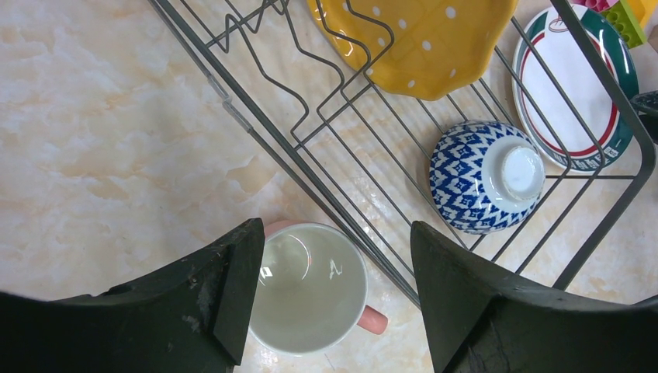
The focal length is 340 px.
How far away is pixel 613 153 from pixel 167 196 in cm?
50.8

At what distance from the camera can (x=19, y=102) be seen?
250mm

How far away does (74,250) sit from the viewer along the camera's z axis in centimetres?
25.6

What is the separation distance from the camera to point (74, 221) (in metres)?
0.257

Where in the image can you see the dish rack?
(256, 132)

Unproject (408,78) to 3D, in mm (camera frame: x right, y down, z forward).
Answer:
(62, -90, 279)

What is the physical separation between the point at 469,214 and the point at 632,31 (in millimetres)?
358

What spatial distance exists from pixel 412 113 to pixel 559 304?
1.004 ft

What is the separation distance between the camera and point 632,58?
0.455 meters

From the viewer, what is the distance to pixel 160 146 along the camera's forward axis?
0.909ft

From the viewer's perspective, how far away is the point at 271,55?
0.307m

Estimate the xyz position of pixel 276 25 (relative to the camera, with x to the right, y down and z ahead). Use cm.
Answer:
(-5.4, -14.9, 30.9)

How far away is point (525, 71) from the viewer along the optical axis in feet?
1.298

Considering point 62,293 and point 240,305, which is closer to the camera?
point 240,305

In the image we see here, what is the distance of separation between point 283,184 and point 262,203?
2.5 centimetres

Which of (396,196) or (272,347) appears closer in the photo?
(272,347)

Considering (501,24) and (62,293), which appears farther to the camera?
(62,293)

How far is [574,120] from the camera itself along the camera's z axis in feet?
1.367
